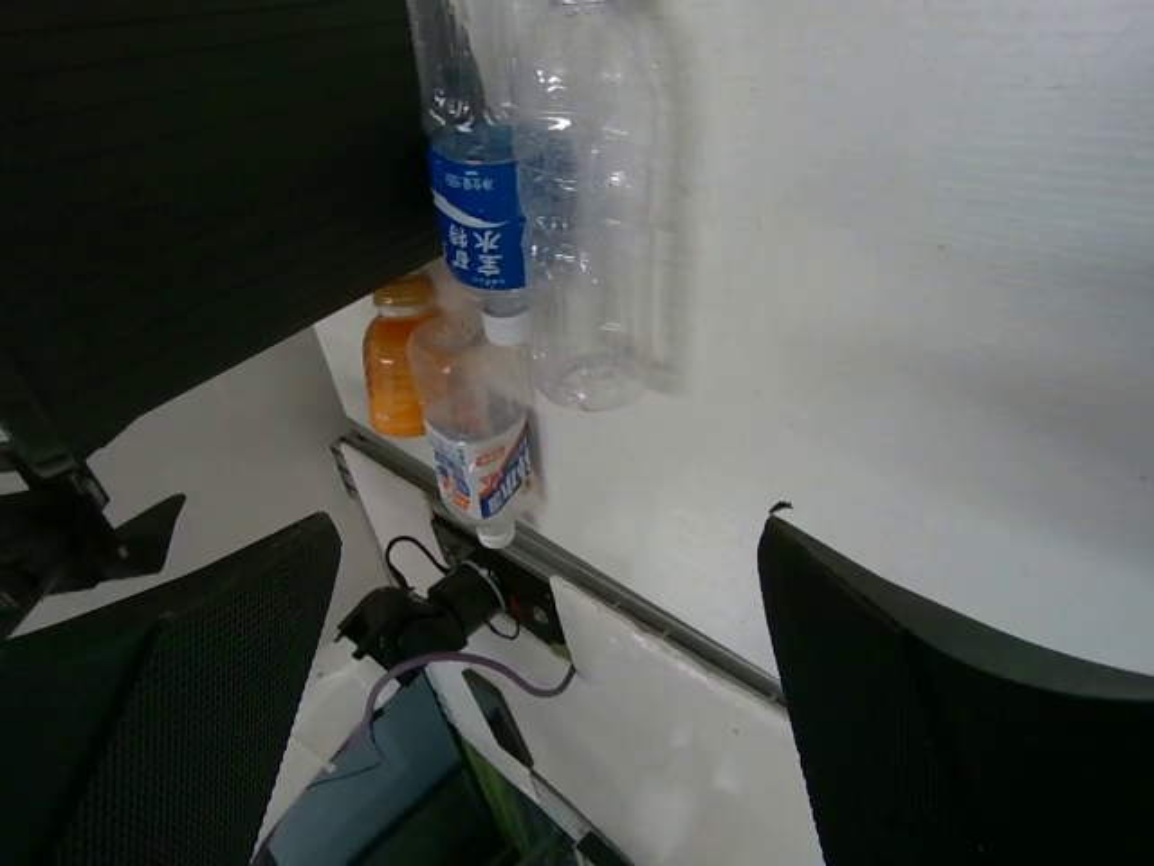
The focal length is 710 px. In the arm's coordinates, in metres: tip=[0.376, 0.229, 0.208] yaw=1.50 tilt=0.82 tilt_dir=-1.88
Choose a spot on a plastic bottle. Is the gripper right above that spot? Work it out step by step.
Plastic bottle: at (583, 82)
Going straight down, the gripper lands at: (952, 247)
Error right in the image ≈ -0.186 m
Error up in the image ≈ 0.021 m
Image right, in the arm's axes = (cos(yaw), sin(yaw)) = (cos(1.50), sin(1.50)) = (0.071, 0.997)
Image up, in the arm's axes = (-sin(yaw), cos(yaw)) = (-0.997, 0.071)
Move = error right · image right + error up · image up = -0.186 · (0.071, 0.997) + 0.021 · (-0.997, 0.071) = (-0.034, -0.184) m
Target = tip + move = (0.376, 0.229) + (-0.034, -0.184) = (0.342, 0.045) m
Distance to move = √((-0.034)² + (-0.184)²) = 0.187 m
Lined up (within 0.02 m)? 0.187 ≥ 0.02, so no
